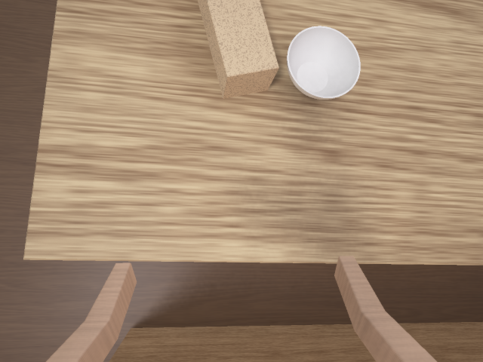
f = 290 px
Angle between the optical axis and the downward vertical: 11 degrees
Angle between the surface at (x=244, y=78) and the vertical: 0 degrees
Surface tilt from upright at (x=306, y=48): 37 degrees
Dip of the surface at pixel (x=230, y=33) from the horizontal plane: 0 degrees
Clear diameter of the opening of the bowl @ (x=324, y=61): 8.5 centimeters
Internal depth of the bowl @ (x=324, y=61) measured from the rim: 3.6 centimeters
